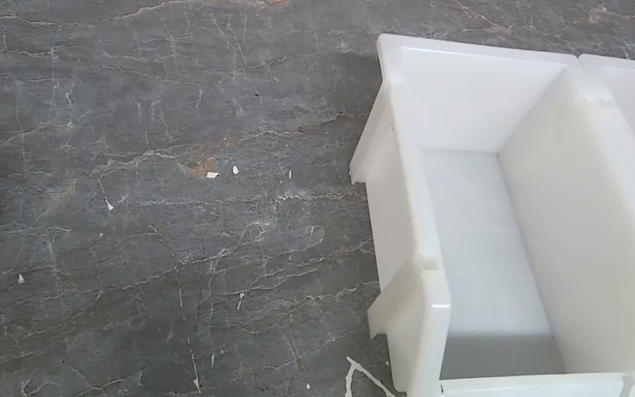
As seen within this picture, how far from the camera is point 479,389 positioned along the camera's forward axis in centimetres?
19.4

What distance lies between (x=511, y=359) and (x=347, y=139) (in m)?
0.158

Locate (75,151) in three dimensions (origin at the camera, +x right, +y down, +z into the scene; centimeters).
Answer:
(-14.0, -2.5, 26.6)

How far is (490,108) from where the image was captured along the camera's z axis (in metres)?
0.283

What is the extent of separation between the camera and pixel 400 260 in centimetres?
21.6

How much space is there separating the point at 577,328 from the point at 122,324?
235mm

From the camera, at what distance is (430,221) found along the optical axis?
193 millimetres

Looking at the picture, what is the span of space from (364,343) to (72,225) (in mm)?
165

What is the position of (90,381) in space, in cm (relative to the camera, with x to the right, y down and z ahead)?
(-10.4, 7.9, 20.7)

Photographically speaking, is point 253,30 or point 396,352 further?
point 253,30

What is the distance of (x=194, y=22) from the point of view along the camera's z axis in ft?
1.104

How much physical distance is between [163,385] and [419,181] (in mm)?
147

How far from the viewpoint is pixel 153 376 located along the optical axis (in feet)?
0.700

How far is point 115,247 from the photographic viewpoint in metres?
0.241

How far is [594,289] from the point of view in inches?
9.23

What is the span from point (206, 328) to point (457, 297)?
141 mm

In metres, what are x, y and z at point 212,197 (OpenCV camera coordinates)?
(-0.061, 0.000, 0.267)

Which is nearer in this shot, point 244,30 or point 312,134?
point 312,134

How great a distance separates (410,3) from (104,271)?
0.312 metres

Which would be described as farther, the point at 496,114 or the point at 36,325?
the point at 496,114

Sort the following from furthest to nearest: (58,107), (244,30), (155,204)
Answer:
(244,30)
(58,107)
(155,204)

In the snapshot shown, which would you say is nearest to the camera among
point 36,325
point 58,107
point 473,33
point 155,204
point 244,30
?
point 36,325

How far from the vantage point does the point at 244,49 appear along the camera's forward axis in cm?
33.2
